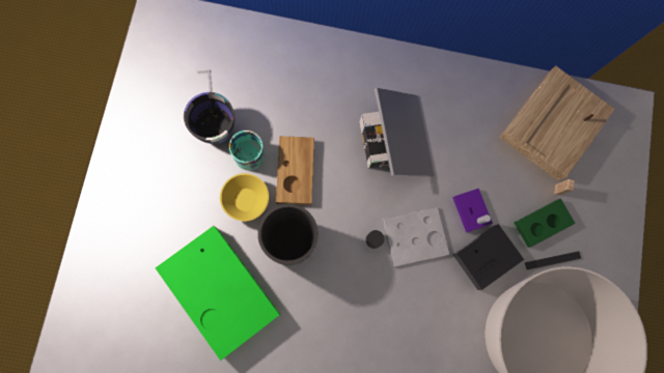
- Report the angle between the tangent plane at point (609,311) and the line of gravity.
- About 9°.
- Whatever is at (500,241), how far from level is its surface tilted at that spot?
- About 0°.
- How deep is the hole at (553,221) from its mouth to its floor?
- About 1.3cm.
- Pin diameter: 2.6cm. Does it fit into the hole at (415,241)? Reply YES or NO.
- NO.
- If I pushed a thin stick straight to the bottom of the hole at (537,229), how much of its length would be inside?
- About 0.8cm.
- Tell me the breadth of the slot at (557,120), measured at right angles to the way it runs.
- About 4.3cm.
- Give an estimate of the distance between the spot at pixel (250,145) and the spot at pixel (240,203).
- About 10.4cm.
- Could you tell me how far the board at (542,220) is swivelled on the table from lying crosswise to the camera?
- About 27°.
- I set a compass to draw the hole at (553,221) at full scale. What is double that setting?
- About 2.5cm.
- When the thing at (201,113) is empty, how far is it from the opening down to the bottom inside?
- About 7.0cm.
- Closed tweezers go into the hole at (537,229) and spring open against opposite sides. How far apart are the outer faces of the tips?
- About 2.5cm.
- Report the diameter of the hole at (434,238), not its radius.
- About 2.7cm.
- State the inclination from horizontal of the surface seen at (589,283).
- About 81°.
